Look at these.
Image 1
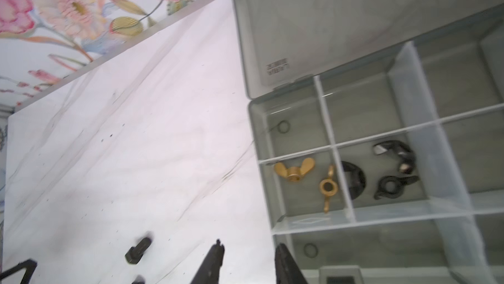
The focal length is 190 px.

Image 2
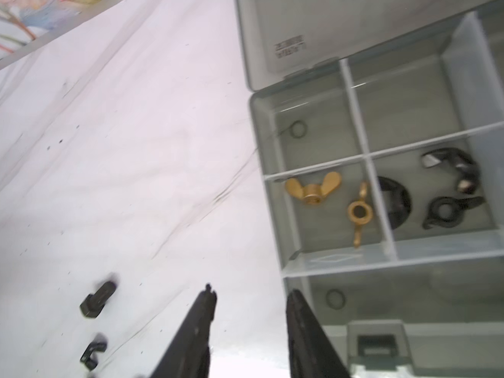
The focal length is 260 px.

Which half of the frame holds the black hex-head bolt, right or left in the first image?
left
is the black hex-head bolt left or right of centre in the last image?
left
